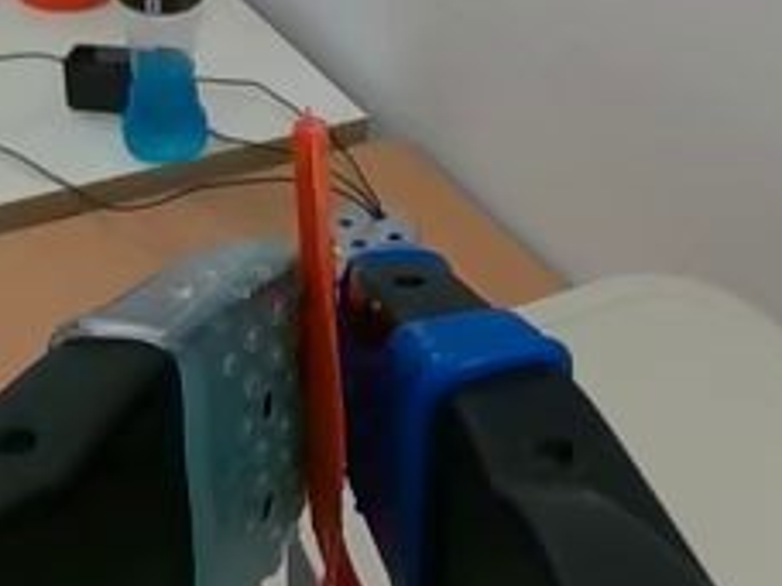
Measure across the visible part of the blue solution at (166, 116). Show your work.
True span: about 8.7 cm
Endpoints: (166, 49), (166, 159)
Span in pixels = 159 - 49 = 110 px
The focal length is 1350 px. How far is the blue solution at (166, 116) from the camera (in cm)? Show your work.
Distance = focal length * true span / span in pixels = 1350 * 8.7 / 110 = 106.8 cm
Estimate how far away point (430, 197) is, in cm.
108.8
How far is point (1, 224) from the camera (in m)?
1.006
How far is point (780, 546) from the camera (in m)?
0.542
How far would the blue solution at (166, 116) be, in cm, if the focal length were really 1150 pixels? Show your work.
Distance = focal length * true span / span in pixels = 1150 * 8.7 / 110 = 91.0 cm
